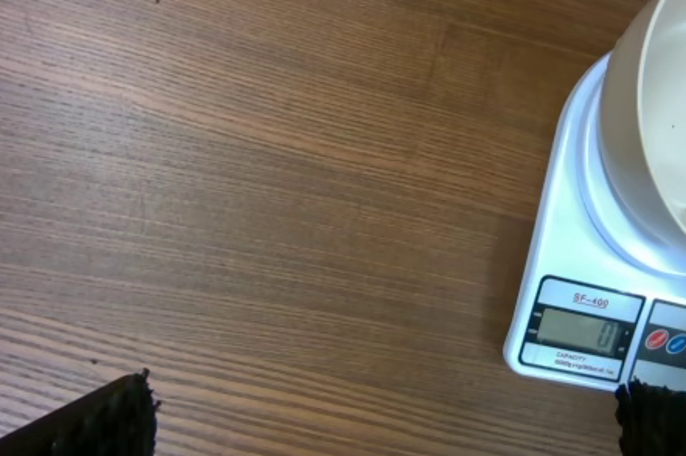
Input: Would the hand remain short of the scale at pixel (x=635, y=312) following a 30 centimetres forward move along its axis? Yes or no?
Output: No.
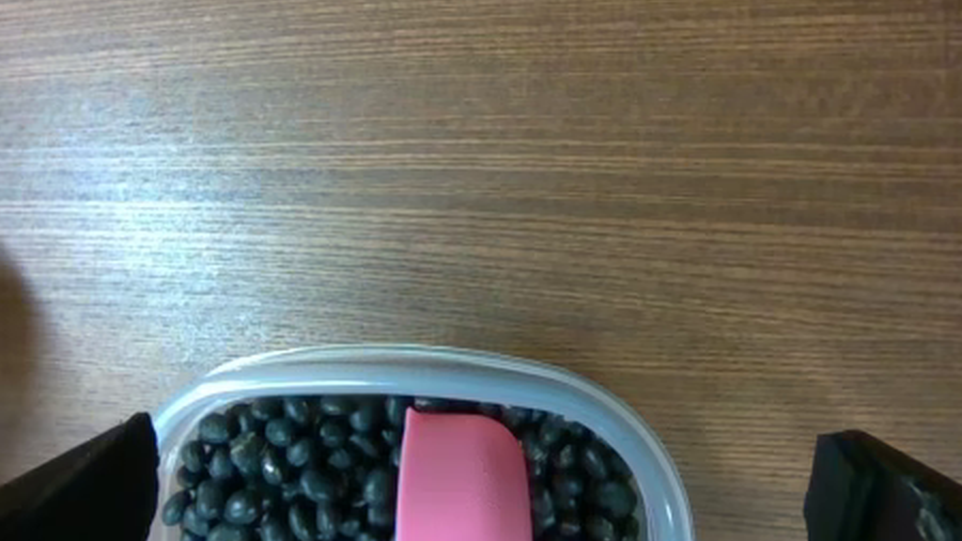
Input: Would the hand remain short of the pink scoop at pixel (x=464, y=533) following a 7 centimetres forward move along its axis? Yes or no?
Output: No.
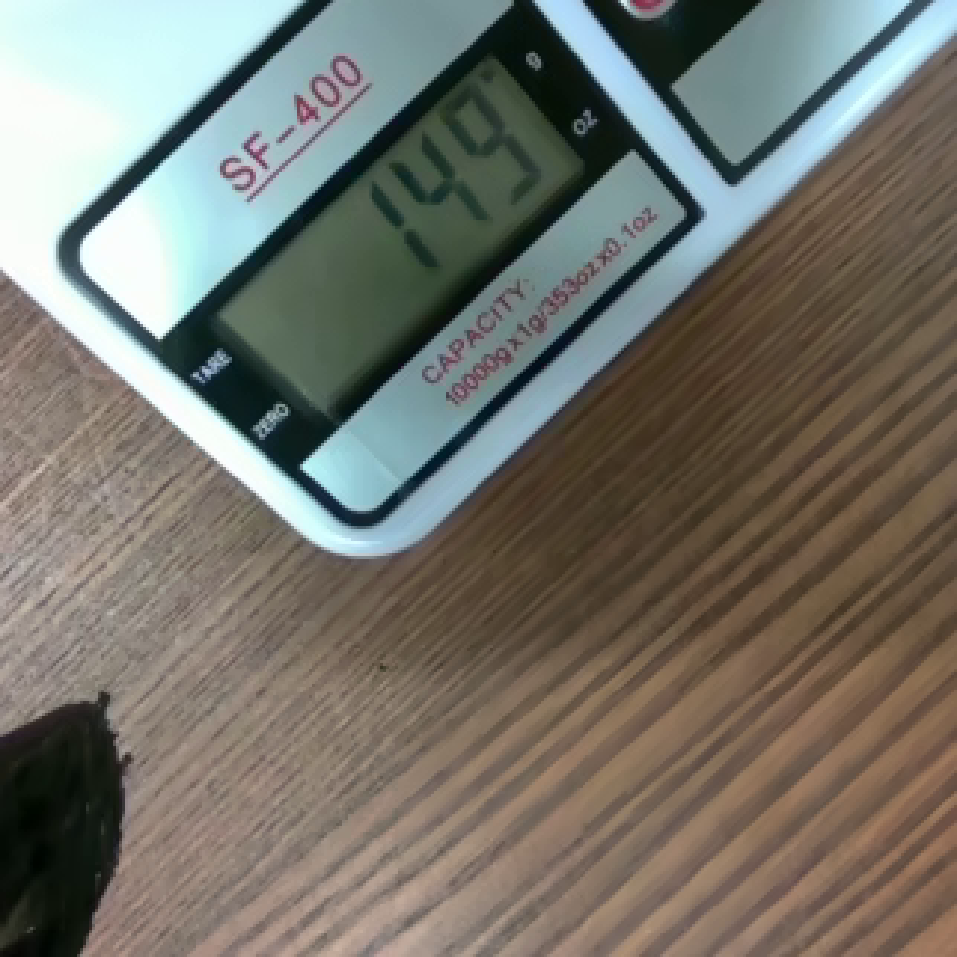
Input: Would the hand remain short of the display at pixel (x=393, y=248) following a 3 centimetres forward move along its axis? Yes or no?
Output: Yes.
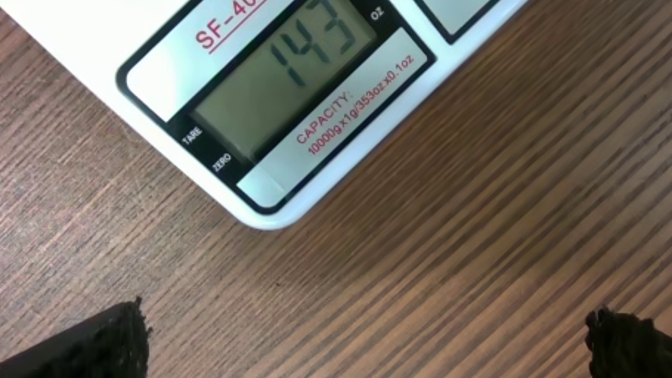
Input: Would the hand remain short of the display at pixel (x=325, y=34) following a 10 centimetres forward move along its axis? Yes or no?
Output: No.
